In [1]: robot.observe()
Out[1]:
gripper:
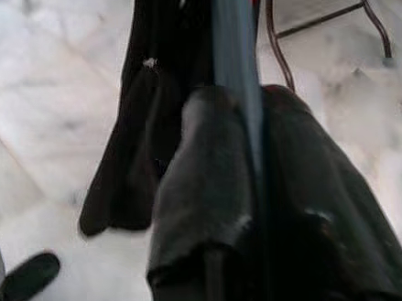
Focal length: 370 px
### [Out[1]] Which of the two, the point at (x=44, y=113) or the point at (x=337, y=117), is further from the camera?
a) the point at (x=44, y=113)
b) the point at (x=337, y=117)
b

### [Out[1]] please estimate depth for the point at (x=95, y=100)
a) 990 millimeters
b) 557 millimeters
a

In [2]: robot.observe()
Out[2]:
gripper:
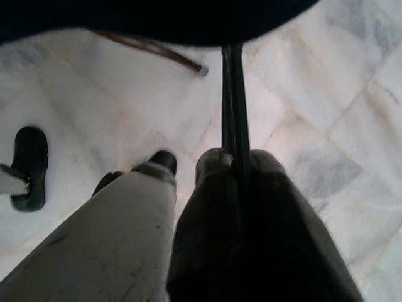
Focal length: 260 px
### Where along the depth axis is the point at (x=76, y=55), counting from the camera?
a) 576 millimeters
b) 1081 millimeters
a

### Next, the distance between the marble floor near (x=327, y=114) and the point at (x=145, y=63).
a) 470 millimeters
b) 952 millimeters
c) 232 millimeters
a

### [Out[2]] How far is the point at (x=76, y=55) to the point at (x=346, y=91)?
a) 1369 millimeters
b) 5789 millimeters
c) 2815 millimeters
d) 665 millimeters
d

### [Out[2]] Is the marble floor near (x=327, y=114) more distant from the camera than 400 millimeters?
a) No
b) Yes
b

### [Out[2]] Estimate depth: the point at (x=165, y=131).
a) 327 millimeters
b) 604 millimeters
b

